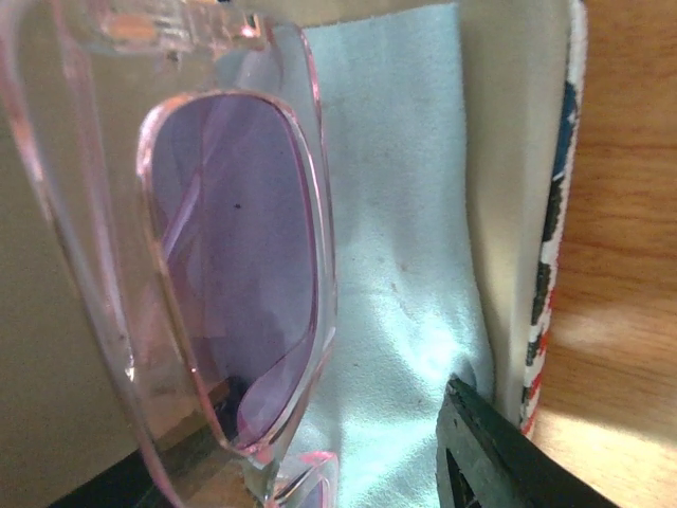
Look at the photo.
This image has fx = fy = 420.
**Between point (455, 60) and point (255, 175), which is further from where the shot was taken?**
point (255, 175)

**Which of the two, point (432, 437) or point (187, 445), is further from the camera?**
point (432, 437)

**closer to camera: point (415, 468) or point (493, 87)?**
point (493, 87)

